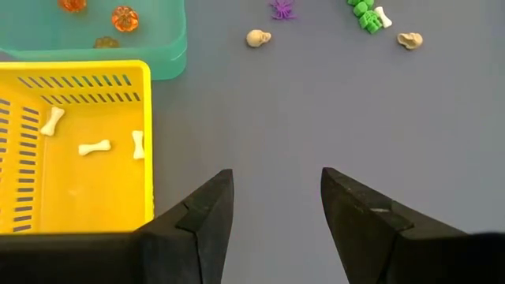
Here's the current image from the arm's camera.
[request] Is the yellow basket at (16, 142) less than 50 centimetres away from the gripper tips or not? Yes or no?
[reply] yes
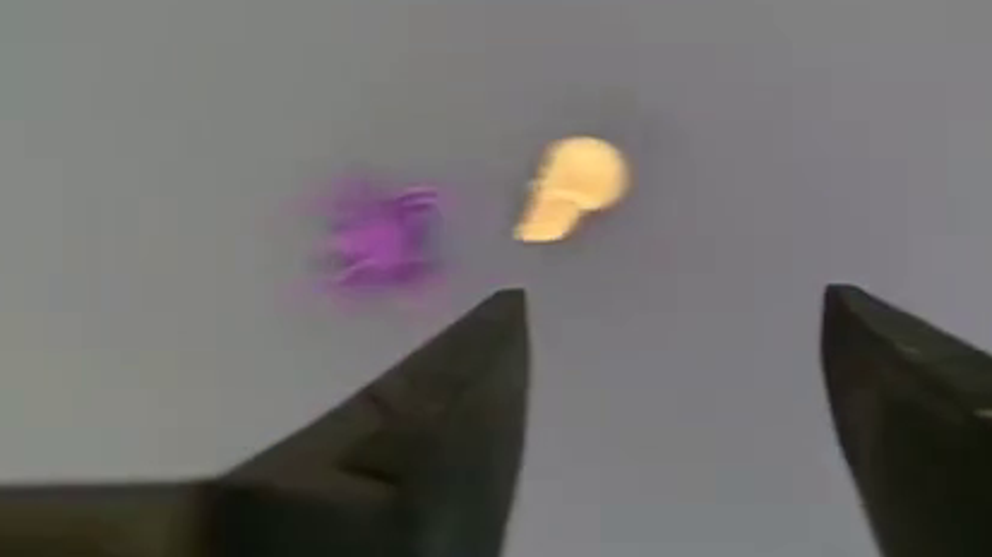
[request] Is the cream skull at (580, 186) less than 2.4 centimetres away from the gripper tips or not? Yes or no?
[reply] no
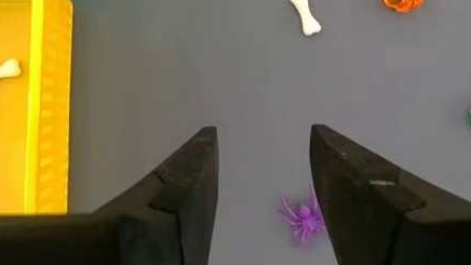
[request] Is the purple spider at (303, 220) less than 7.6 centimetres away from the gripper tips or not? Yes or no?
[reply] no
